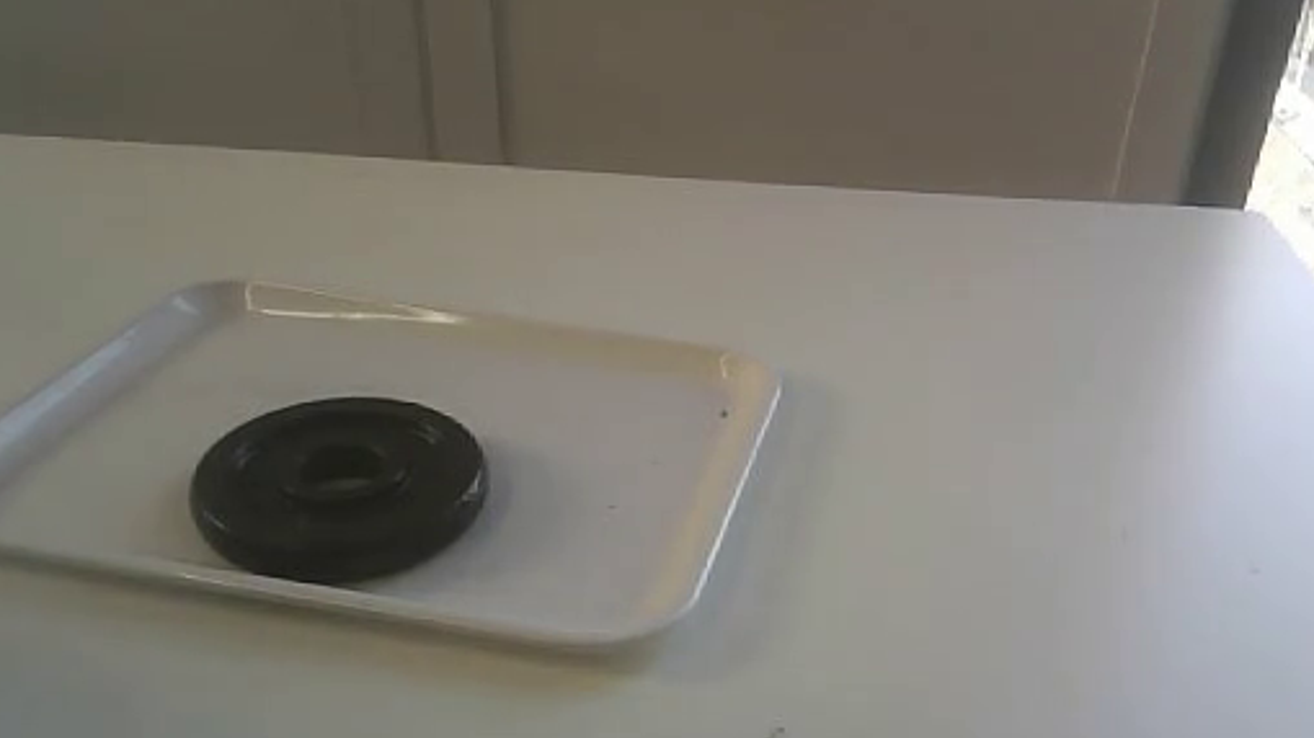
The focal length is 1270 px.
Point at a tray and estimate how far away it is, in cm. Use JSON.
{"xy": [623, 439], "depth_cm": 46.1}
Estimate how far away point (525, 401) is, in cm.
48.0
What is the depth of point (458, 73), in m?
1.05
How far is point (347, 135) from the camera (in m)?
1.09
